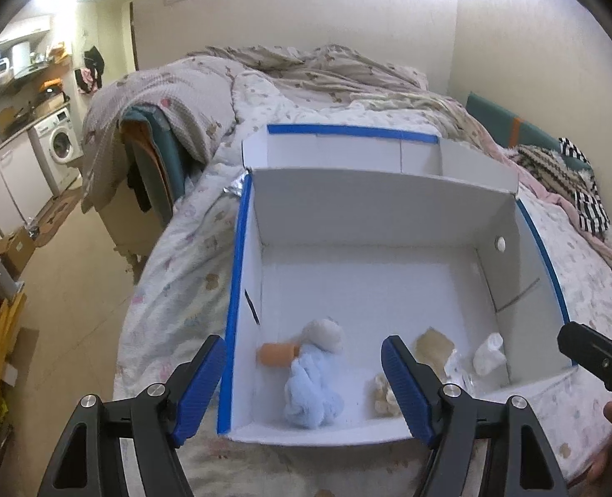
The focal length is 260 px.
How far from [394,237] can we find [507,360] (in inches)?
9.27

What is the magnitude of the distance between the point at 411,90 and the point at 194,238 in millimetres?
1317

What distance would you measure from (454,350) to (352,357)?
0.128 metres

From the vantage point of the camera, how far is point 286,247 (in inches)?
12.95

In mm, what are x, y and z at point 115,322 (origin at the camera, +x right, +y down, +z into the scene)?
(-760, 276, 779)

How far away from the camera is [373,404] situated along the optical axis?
21.8 cm

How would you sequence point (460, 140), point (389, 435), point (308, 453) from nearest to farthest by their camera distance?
1. point (389, 435)
2. point (308, 453)
3. point (460, 140)

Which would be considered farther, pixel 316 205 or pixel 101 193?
pixel 101 193

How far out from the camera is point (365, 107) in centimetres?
96.7

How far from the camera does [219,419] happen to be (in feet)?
0.387

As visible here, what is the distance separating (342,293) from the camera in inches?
11.61

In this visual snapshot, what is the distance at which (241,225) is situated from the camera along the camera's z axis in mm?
199

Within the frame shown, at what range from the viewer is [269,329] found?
268 mm

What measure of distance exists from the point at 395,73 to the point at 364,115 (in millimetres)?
559

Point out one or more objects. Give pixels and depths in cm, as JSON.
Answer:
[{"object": "open box", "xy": [390, 278], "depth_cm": 30.7}, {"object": "plush toy", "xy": [312, 385], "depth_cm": 16.7}]

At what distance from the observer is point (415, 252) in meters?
0.331

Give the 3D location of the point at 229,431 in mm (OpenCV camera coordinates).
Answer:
(-46, 107, 118)

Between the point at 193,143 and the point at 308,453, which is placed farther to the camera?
the point at 193,143
